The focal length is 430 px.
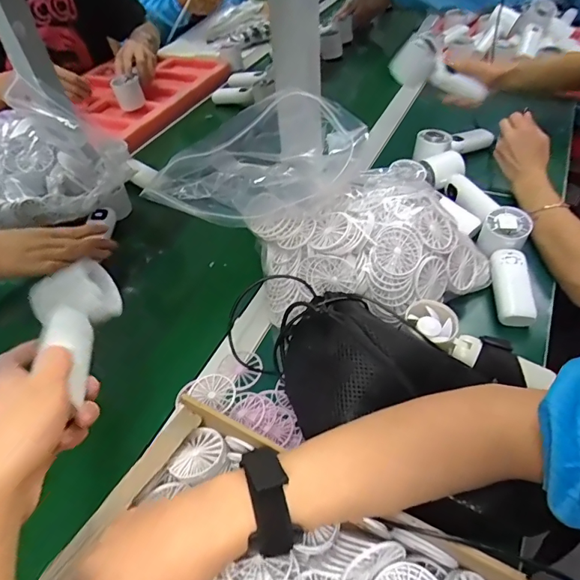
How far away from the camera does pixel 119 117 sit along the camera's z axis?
887mm

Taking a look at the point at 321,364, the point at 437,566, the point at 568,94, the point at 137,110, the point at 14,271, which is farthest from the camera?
the point at 137,110

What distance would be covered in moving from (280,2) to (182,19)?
1.03 metres

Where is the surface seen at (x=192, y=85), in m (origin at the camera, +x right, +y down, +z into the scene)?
(-0.224, -0.470, 0.995)

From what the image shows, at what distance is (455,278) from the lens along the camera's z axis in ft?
1.60

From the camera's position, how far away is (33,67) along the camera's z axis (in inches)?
24.34

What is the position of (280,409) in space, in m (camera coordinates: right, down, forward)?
(-0.010, 0.122, 0.443)

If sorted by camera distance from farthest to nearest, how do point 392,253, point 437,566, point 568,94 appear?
point 568,94, point 392,253, point 437,566

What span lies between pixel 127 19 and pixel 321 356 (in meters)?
1.08

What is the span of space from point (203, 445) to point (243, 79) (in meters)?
0.89

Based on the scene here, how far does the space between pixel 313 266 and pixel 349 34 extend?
3.469ft

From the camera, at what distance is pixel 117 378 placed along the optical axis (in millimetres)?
601

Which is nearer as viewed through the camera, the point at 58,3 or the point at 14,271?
the point at 14,271

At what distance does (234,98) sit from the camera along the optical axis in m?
0.94

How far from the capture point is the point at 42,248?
0.57m

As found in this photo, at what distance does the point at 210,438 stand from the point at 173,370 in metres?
0.22

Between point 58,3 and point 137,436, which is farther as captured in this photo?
point 58,3

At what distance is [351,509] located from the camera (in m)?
0.28

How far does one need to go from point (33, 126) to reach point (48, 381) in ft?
1.76

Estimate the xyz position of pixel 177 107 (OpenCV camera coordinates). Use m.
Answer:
(-0.221, -0.359, 0.855)

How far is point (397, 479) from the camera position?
28.8 centimetres

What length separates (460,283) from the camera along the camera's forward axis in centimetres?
49.6

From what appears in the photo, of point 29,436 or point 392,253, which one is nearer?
point 29,436
